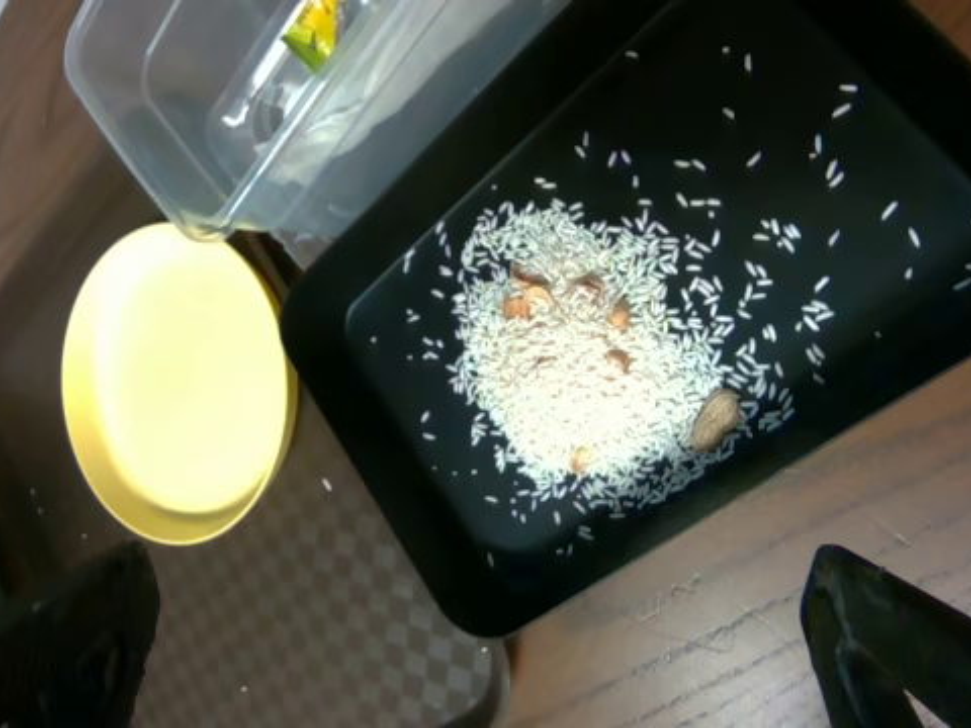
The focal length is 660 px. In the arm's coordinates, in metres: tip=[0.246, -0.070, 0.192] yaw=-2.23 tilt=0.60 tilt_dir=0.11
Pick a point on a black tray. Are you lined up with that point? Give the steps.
Black tray: at (628, 77)
Where the gripper would land if lowered vertically: (678, 438)
Offset right in the picture: about -0.021 m
Offset up in the picture: about 0.157 m
Picture right, in the arm's axes = (cos(yaw), sin(yaw)) = (cos(-2.23), sin(-2.23)) = (-0.612, -0.790)
Picture up, in the arm's axes = (-sin(yaw), cos(yaw)) = (0.790, -0.612)
Move = offset right * picture right + offset up * picture up = -0.021 * (-0.612, -0.790) + 0.157 * (0.790, -0.612) = (0.137, -0.079) m
Goal = tip + move = (0.246, -0.070) + (0.137, -0.079) = (0.383, -0.149) m
Distance to move = sqrt(0.137^2 + (-0.079)^2) = 0.158 m
Lined up (within 0.02 m)? 0.158 >= 0.02, so no
